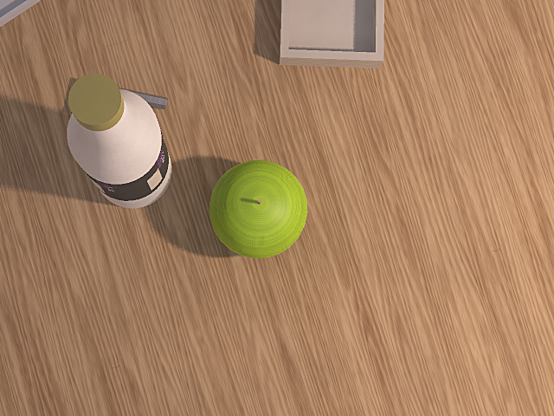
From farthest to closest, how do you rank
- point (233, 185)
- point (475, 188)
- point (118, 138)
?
point (475, 188) > point (233, 185) > point (118, 138)

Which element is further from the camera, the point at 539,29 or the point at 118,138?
the point at 539,29

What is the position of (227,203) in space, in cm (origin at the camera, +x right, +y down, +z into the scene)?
(-3.6, -0.3, 79.1)

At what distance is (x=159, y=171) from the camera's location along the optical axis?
0.775 metres

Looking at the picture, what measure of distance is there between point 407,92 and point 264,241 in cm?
17.9

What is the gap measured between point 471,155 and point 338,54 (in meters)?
0.132

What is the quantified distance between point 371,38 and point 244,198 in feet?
0.598

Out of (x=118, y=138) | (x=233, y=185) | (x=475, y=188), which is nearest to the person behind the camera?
(x=118, y=138)

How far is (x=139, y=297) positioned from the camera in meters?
0.840

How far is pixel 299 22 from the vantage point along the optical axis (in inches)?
34.33

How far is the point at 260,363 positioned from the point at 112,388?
0.113 m

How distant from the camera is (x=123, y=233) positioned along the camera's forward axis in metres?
0.847

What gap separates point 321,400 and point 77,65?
1.056 ft

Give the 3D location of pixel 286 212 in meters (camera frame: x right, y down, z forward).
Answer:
(0.007, 0.003, 0.790)

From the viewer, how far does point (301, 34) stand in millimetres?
871

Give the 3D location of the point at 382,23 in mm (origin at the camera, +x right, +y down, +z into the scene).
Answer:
(82, -143, 854)

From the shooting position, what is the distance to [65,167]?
85.2 centimetres

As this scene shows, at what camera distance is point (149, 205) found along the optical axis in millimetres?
850

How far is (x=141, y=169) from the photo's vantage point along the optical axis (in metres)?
0.717

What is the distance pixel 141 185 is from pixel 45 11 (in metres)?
0.197

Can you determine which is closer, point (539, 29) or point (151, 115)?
point (151, 115)

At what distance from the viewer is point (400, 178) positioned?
0.860 meters

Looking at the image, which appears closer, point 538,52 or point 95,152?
point 95,152
